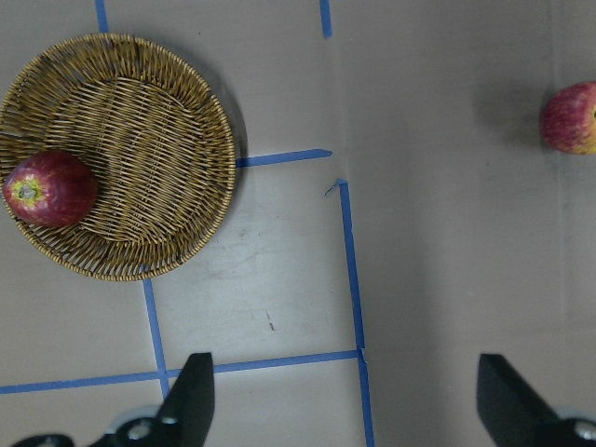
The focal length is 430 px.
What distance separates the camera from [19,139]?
45.2 cm

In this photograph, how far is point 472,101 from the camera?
1.532ft

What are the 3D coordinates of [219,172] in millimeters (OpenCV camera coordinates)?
(-89, -53, 462)

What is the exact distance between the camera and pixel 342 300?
49.9 cm

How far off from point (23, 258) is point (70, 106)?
0.18 meters

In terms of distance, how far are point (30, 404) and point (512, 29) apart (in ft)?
2.30

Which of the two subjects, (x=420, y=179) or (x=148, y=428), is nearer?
(x=148, y=428)

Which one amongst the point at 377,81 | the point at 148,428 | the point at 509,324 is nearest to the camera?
the point at 148,428

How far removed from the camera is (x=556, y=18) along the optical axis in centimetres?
45.5

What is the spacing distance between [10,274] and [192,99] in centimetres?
29.5

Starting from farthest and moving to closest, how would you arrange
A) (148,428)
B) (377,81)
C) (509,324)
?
(509,324)
(377,81)
(148,428)

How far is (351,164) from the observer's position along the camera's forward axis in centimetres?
47.8

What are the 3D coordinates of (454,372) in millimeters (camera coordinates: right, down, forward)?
(181, 178, 510)

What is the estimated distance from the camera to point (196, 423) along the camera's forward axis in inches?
5.01

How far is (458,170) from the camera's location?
477 mm

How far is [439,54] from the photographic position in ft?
1.51

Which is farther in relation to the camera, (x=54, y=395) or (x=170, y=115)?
(x=54, y=395)

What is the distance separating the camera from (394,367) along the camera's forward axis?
50.9 centimetres

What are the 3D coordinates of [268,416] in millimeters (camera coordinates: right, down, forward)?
(-41, 234, 519)

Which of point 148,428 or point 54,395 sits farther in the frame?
point 54,395

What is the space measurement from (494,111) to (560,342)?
280 millimetres

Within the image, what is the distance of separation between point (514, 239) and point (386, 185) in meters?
0.16

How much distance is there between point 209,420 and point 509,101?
1.503 ft
